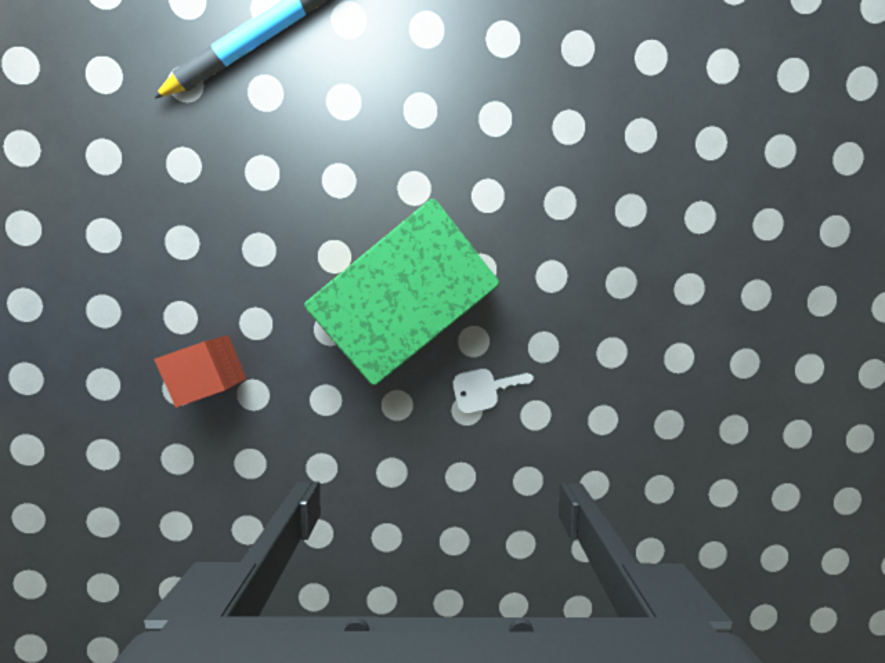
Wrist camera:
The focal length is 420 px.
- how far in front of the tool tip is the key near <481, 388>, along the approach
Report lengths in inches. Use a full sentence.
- Along the gripper's pointing direction, the key near <481, 388> lies ahead of the fingertips by 4.2in.
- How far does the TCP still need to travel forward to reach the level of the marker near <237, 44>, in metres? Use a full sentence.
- Projected onto the approach axis, the distance from the fingertips to the marker near <237, 44> comes to 0.094m.
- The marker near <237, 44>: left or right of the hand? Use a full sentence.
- With the gripper as reference, the marker near <237, 44> sits to the left.
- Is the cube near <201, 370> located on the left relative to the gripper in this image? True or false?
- True
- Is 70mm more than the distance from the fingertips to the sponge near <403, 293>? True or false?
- False
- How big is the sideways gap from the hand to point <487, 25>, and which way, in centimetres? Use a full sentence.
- The horizontal offset in the image from the tool tip to point <487, 25> is 2.8cm to the right.
